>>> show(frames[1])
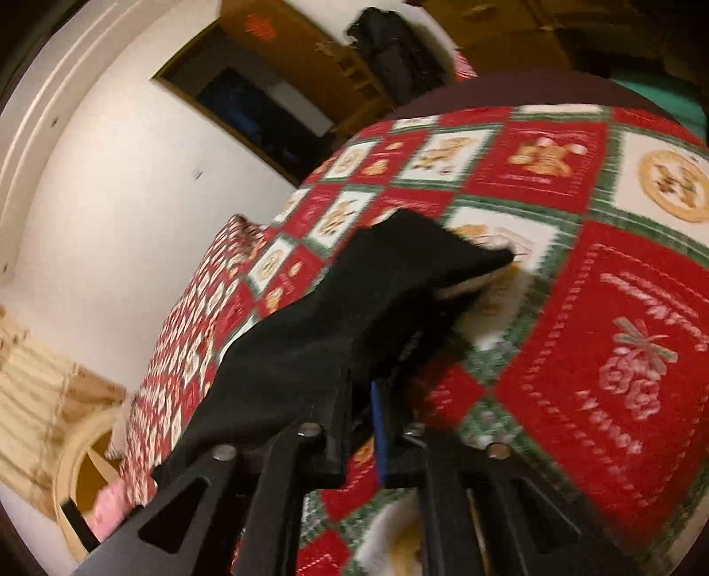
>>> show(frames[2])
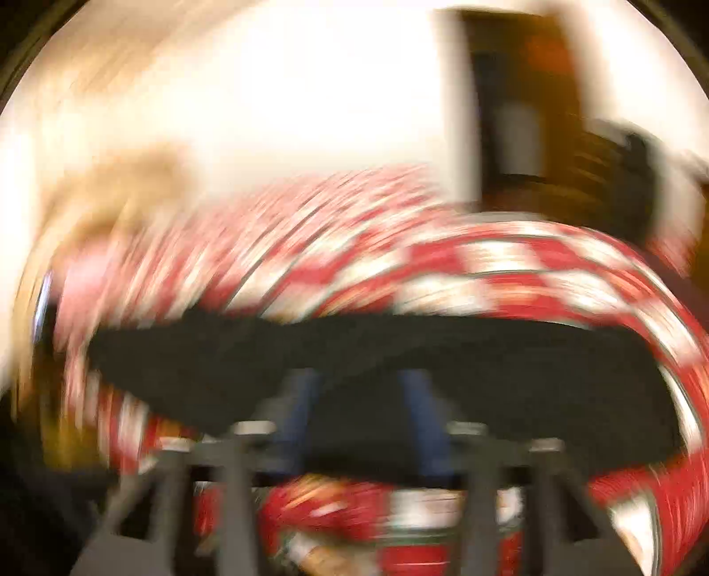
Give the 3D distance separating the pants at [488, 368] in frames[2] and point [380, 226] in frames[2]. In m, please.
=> I'd say 0.442 meters.
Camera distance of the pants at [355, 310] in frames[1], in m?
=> 0.165 meters from the camera.
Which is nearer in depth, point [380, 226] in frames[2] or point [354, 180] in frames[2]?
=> Point [380, 226] in frames[2] is closest.
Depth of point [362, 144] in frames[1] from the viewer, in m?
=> The depth is 0.394 meters.
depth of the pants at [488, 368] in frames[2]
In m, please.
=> Close to 0.194 meters.
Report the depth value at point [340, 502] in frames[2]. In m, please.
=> Close to 0.144 meters.
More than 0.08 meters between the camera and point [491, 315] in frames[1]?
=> yes
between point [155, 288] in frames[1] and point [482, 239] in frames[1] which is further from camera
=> That would be point [155, 288] in frames[1].
